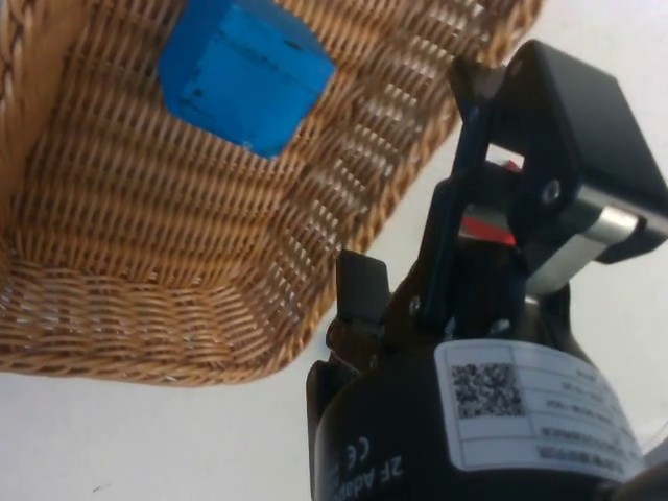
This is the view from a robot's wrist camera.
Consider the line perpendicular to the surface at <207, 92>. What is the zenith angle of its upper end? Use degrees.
2°
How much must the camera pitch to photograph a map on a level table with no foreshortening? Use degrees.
41°
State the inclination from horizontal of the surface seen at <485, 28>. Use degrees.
74°
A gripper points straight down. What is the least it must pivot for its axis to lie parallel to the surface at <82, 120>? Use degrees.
86°
